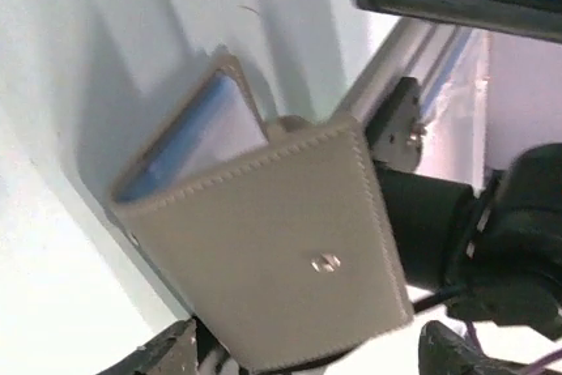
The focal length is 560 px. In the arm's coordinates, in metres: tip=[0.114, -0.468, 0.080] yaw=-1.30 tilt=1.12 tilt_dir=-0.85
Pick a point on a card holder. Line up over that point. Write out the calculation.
Card holder: pixel (262, 233)
Spot straight below the gripper: (106, 273)
Error right in the picture ≈ 0.032 m
Error up in the picture ≈ 0.010 m
Picture right, in the arm's axes = (cos(yaw), sin(yaw)) = (cos(-1.30), sin(-1.30)) = (0.267, -0.964)
Picture up, in the arm's axes = (-sin(yaw), cos(yaw)) = (0.964, 0.267)
Move = error right * picture right + error up * picture up = 0.032 * (0.267, -0.964) + 0.010 * (0.964, 0.267) = (0.018, -0.028) m
Target = tip + move = (0.114, -0.468) + (0.018, -0.028) = (0.132, -0.496) m
Distance to move = sqrt(0.018^2 + (-0.028)^2) = 0.033 m
Lined up to begin with (within 0.02 m)? 0.033 >= 0.02, so no
